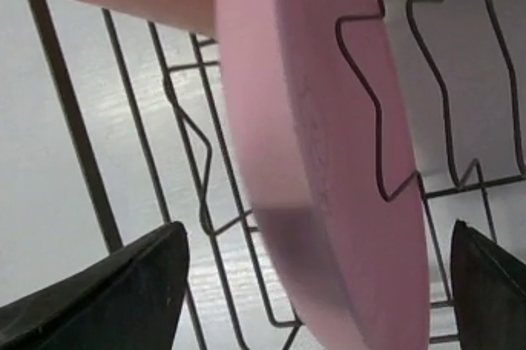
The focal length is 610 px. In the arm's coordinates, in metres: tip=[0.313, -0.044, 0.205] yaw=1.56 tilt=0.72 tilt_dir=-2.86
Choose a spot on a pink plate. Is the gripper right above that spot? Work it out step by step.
Pink plate: at (275, 52)
Going straight down, the gripper lands at: (324, 230)
Error right in the image ~ -0.013 m
Error up in the image ~ 0.045 m
Image right, in the arm's axes = (cos(yaw), sin(yaw)) = (cos(1.56), sin(1.56)) = (0.011, 1.000)
Image up, in the arm's axes = (-sin(yaw), cos(yaw)) = (-1.000, 0.011)
Move = error right * image right + error up * image up = -0.013 * (0.011, 1.000) + 0.045 * (-1.000, 0.011) = (-0.045, -0.013) m
Target = tip + move = (0.313, -0.044) + (-0.045, -0.013) = (0.268, -0.057) m
Length of the move = sqrt((-0.045)**2 + (-0.013)**2) = 0.047 m
Lined up (within 0.02 m)? 0.047 >= 0.02, so no
